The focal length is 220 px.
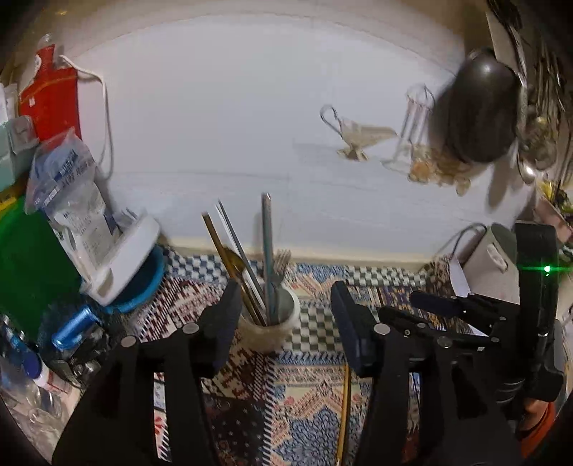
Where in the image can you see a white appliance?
(491, 265)

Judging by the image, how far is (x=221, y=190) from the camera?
364 mm

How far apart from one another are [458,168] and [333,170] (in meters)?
0.277

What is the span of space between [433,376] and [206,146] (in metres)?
0.366

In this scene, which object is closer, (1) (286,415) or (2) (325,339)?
(1) (286,415)

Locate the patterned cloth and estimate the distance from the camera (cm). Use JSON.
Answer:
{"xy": [315, 387], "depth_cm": 27.6}

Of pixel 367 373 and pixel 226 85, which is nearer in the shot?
pixel 367 373

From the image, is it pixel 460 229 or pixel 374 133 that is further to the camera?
pixel 460 229

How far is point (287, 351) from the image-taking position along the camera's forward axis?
12.76 inches

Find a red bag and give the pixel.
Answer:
[54, 97]

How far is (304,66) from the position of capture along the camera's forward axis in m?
0.242

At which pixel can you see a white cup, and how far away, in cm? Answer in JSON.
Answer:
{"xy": [272, 332], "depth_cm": 26.1}

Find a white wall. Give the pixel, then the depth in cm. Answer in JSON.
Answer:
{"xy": [251, 125], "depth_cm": 29.8}

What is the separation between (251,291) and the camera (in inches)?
12.07

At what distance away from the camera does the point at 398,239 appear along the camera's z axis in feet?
1.472

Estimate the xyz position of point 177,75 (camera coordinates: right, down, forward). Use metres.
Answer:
(-0.160, -0.229, 0.233)

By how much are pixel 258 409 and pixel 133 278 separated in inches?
12.23

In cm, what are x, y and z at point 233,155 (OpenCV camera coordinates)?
(-8.3, -12.0, 32.6)

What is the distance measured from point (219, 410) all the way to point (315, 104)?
465mm

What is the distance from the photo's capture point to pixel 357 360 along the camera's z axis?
6.7cm

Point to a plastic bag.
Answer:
[72, 201]

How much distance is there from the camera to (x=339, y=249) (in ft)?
1.504

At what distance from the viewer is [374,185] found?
366mm
